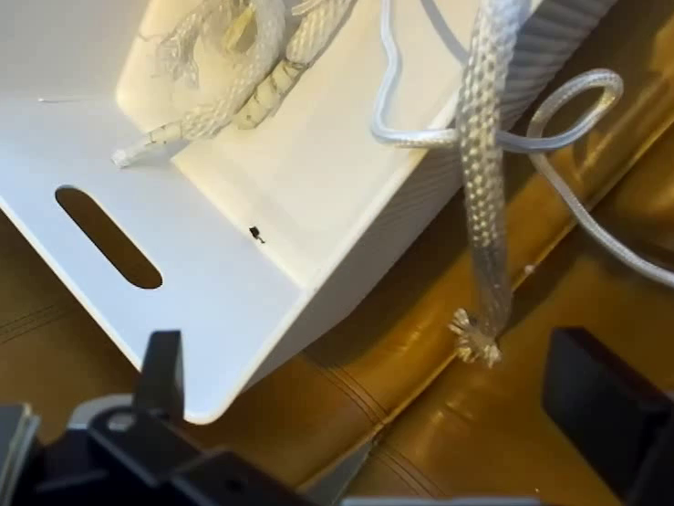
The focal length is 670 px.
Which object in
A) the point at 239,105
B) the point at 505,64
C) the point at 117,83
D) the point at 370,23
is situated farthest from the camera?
the point at 117,83

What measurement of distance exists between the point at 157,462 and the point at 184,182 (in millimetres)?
419

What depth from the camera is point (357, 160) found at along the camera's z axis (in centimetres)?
44.6

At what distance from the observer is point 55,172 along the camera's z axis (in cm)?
42.3

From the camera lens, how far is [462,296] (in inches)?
17.23

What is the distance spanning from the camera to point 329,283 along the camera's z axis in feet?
1.008

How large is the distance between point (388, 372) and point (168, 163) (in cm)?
22.6

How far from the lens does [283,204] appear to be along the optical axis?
47.9cm

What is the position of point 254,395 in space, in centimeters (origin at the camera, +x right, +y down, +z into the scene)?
(-5.4, 9.2, 42.6)

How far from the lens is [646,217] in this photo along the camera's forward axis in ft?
1.274

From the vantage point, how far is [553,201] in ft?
1.326

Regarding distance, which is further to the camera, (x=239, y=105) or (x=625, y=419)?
(x=239, y=105)

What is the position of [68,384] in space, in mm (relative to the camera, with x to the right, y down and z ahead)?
(-162, 79, 386)

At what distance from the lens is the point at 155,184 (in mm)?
479

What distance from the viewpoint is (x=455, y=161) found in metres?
0.324

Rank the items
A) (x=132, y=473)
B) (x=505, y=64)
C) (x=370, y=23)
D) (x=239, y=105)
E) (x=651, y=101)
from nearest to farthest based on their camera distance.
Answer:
(x=132, y=473) < (x=505, y=64) < (x=651, y=101) < (x=370, y=23) < (x=239, y=105)

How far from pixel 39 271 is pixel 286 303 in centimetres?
17.1

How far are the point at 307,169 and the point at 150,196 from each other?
113mm

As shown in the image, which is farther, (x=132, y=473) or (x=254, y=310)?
(x=254, y=310)

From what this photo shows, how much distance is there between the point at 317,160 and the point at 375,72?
0.069m

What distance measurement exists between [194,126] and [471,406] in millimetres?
274

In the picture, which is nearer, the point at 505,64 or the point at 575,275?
the point at 505,64

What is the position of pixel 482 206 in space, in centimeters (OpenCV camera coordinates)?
(5.3, -1.7, 25.7)
